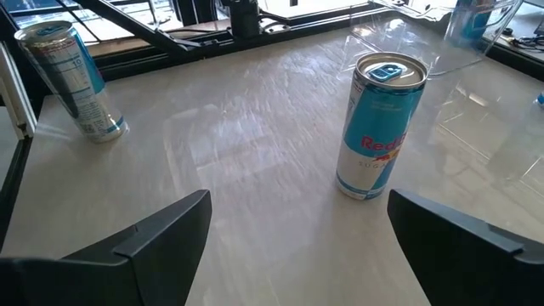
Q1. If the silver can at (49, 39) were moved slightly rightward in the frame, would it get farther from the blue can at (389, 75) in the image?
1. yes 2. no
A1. 2

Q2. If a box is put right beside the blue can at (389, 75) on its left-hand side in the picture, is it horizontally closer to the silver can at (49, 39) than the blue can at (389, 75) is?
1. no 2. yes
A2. 2

